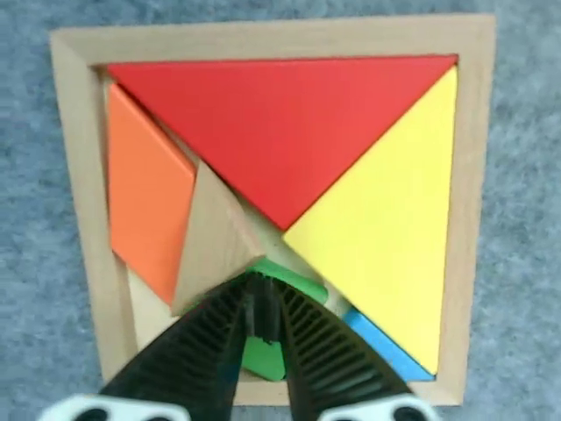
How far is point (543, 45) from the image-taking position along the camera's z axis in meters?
0.11

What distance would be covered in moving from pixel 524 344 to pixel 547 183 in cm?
5.5

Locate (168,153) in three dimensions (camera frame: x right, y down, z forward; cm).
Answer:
(-3.5, -1.7, 11.5)

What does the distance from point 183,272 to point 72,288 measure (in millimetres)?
44

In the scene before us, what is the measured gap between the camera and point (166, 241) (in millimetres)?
121

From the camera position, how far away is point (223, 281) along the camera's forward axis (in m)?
0.12

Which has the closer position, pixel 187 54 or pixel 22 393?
pixel 187 54

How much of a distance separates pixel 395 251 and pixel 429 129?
0.04m

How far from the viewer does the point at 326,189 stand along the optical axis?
117mm

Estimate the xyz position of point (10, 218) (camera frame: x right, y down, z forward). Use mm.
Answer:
(-91, 3, 130)

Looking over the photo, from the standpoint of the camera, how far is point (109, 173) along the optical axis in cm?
12.1

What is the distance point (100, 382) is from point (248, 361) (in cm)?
5.7

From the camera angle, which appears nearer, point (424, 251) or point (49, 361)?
point (424, 251)

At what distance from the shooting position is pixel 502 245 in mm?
127

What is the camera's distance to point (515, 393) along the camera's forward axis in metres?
0.14

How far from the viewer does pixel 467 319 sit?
0.12 meters
